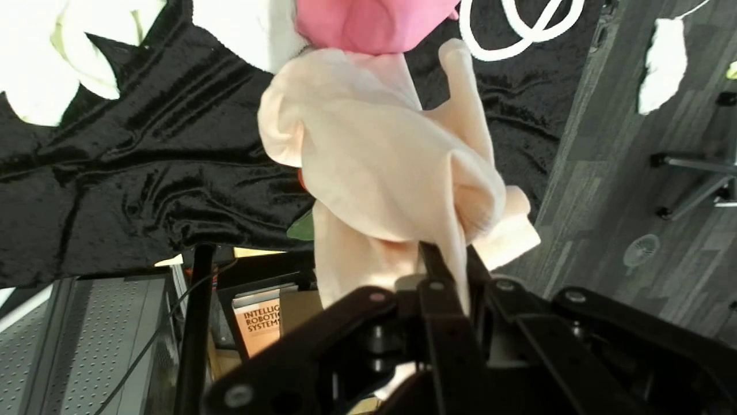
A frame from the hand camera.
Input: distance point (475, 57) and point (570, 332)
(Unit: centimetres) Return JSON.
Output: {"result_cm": 57.2}
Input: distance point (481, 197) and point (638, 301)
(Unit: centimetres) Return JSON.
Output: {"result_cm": 287.9}
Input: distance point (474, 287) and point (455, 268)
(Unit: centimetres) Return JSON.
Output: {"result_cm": 1.0}
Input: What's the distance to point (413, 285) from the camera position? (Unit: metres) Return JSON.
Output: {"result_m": 0.141}
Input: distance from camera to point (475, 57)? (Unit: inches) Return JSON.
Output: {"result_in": 23.8}
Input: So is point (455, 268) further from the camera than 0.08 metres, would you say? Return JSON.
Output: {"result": true}
